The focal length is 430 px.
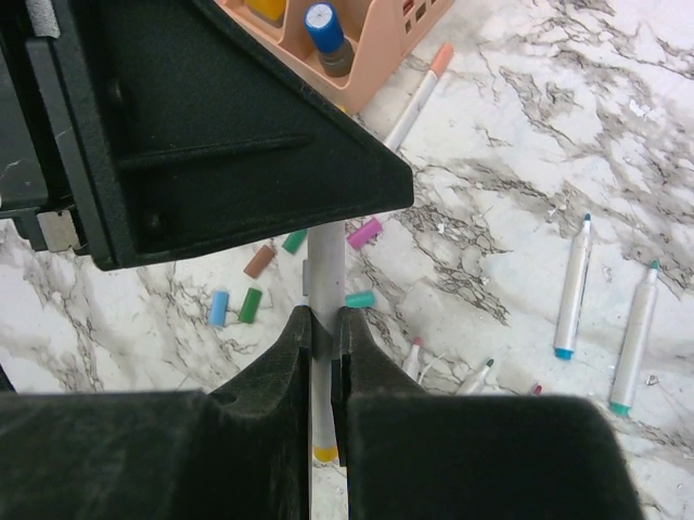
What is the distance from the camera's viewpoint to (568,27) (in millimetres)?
363

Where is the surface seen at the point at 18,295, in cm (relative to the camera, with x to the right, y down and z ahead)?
(-34.6, 3.5, 44.3)

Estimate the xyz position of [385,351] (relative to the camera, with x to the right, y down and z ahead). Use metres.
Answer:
(0.029, 0.072, 0.343)

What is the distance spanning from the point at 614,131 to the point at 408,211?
6.86 inches

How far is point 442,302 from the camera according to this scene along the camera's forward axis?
340mm

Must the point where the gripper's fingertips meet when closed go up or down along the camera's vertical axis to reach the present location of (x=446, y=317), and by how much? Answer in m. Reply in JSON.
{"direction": "down", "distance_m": 0.026}

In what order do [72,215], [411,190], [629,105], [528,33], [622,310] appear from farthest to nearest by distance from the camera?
[528,33], [629,105], [622,310], [411,190], [72,215]

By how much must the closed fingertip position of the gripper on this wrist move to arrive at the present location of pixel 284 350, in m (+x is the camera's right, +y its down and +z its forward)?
(-0.008, 0.003, -0.049)

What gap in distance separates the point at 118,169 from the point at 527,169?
324 millimetres

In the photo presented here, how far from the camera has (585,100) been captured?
34.7 centimetres

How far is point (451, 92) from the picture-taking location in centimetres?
37.5

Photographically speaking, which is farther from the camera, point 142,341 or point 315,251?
point 142,341

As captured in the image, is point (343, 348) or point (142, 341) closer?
point (343, 348)

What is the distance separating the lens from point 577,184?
1.097ft

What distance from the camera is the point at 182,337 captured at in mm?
388

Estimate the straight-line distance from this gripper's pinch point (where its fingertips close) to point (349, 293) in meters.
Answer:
0.21

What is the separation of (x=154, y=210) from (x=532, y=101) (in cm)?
34.4

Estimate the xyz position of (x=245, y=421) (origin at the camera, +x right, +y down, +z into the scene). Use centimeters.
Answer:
(-1.0, 1.6, 4.3)

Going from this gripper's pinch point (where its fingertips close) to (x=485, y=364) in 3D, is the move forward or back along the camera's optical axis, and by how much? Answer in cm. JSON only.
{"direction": "forward", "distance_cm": 17.3}

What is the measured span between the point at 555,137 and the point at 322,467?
13.13 inches

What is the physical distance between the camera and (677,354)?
0.30 metres

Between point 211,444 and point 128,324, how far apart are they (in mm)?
423

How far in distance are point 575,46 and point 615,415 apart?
29.8cm

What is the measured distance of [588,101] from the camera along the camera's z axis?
0.35 meters

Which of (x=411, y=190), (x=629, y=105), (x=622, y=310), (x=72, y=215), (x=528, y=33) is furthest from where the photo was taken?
(x=528, y=33)

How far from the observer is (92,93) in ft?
0.29

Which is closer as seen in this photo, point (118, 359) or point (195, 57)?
point (195, 57)
